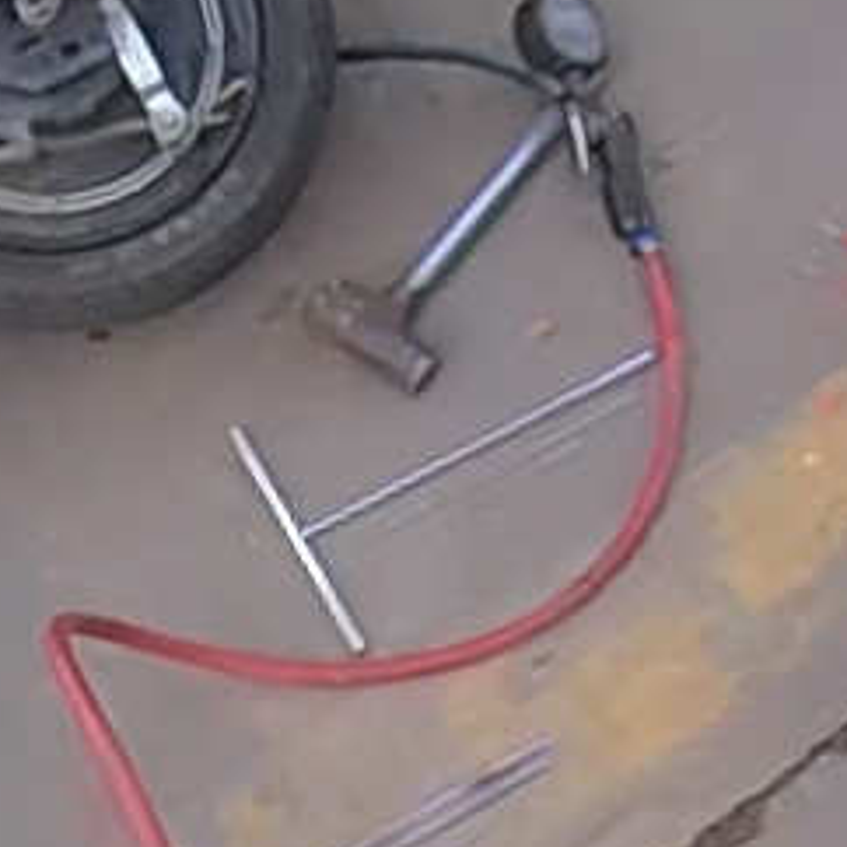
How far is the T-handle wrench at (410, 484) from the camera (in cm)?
139.4
